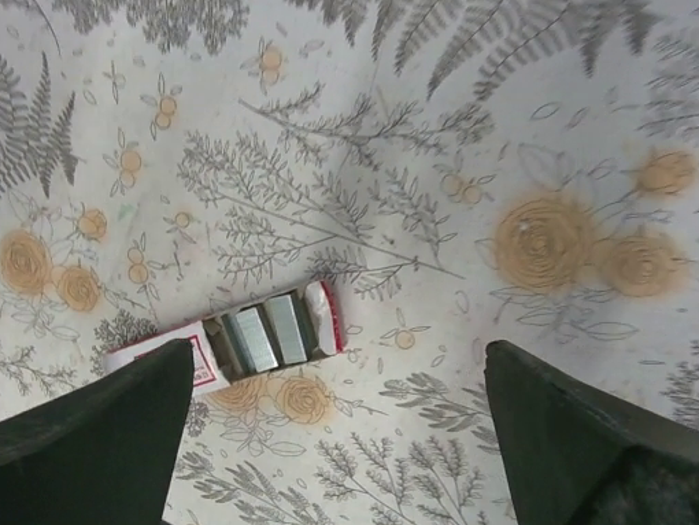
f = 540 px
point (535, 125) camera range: 23.5 cm
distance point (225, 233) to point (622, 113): 19.2 cm
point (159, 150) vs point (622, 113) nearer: Point (622, 113)
